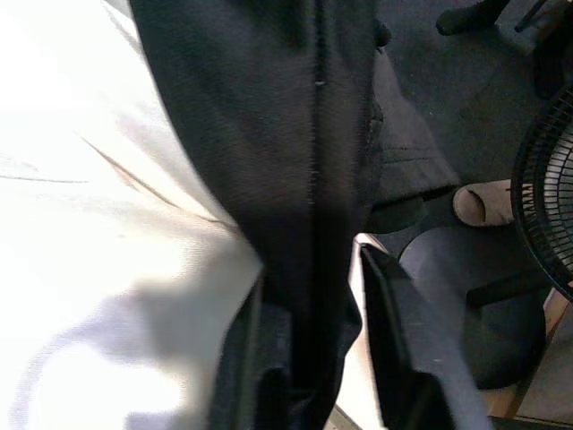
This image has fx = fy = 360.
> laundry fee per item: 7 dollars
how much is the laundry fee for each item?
7 dollars
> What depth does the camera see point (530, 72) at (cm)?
93.3
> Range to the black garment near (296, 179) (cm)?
7.7
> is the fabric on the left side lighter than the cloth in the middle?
yes, the fabric on the left is white and the cloth in the middle is black.
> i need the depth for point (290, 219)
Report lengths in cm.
7.7
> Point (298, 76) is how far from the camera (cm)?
8.0
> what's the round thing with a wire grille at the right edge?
a fan
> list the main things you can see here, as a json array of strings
["black cloth", "white fabric surface", "fan", "beige slipper", "dark floor", "gripper fingers"]
